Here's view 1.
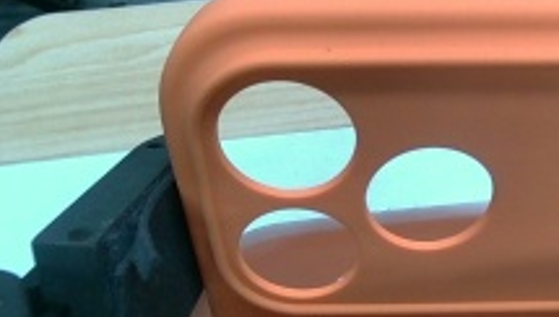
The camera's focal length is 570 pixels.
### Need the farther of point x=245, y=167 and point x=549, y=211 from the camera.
point x=245, y=167

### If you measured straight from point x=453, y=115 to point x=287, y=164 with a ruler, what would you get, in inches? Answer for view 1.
6.2

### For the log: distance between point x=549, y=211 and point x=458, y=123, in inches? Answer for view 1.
0.8

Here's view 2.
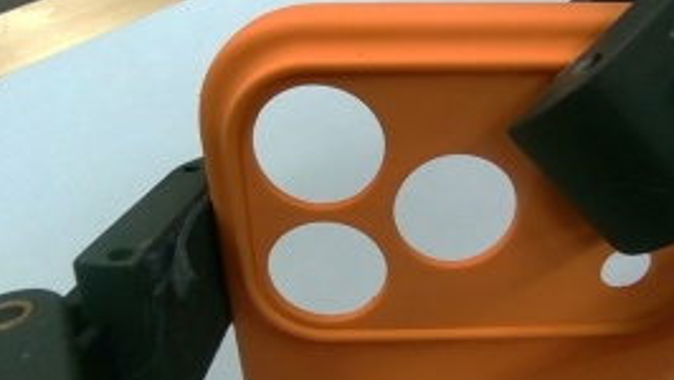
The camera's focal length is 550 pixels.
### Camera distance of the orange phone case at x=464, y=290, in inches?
3.3

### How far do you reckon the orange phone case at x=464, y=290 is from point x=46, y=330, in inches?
2.2

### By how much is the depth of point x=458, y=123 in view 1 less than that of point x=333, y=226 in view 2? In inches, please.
7.0

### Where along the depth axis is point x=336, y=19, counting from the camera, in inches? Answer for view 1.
2.6

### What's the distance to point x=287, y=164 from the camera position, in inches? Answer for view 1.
8.9

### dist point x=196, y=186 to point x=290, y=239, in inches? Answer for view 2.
6.3

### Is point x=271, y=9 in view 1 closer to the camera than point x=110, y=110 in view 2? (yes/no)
Yes.

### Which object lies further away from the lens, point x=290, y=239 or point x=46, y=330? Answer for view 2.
point x=290, y=239

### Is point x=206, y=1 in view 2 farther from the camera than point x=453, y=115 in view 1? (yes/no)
Yes.

